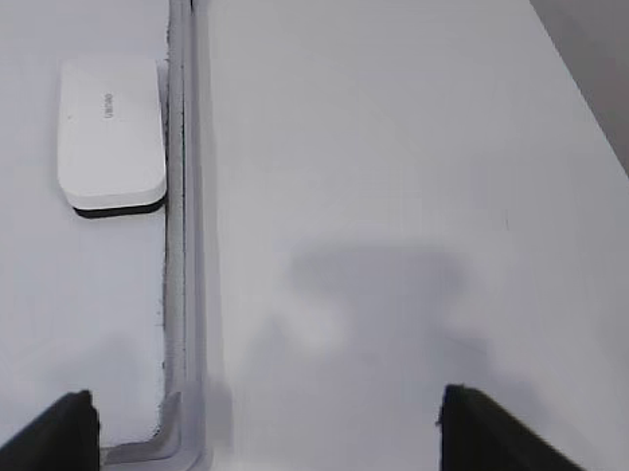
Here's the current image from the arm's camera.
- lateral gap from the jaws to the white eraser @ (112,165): 3.5 inches left
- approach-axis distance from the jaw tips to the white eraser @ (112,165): 11.6 inches
